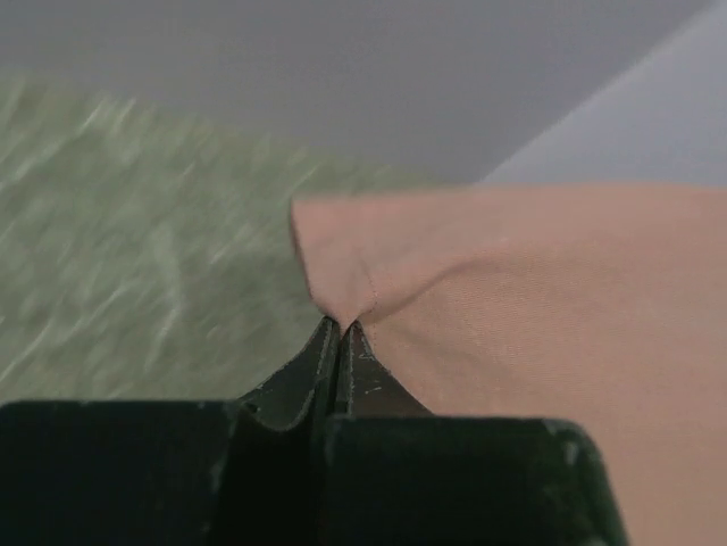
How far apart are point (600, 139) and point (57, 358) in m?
0.850

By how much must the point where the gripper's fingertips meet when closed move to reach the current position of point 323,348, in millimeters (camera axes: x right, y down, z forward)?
(-4, 1, -37)

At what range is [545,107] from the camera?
0.770m

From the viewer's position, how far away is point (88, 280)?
40.3 cm

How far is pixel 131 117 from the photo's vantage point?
1.670 ft

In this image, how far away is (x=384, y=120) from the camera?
68.3cm

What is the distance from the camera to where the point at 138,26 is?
0.444 metres

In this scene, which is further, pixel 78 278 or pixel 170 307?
pixel 170 307

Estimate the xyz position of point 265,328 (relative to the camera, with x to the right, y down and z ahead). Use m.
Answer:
(-0.108, 0.058, 0.495)

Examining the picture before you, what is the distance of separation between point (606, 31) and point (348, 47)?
0.390 m

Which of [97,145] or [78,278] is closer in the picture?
[78,278]

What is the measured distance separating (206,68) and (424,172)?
46.0 cm

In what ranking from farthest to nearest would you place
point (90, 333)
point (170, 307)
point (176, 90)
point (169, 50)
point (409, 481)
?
point (176, 90), point (169, 50), point (170, 307), point (90, 333), point (409, 481)

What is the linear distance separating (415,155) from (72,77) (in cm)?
51.9

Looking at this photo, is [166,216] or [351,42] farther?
[351,42]

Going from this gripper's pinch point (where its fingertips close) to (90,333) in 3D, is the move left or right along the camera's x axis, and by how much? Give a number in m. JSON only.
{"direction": "left", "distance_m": 0.231}

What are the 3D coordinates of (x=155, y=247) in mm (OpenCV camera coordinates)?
(-214, -29, 458)

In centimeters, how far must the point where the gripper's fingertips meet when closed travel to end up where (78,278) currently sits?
35.4

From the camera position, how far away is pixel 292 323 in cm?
52.0

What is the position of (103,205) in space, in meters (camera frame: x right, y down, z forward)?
(-0.259, -0.071, 0.443)

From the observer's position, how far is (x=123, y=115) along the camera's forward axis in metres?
0.503

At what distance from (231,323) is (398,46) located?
397mm

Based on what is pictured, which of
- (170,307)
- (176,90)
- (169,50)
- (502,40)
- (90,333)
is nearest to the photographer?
(90,333)

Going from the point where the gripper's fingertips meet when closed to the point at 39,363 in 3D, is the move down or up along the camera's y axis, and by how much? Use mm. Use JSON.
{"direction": "down", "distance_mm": 52}

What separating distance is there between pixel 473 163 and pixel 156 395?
0.710 m

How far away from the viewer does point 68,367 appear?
0.364 meters

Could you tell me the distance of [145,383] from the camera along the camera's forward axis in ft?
1.293
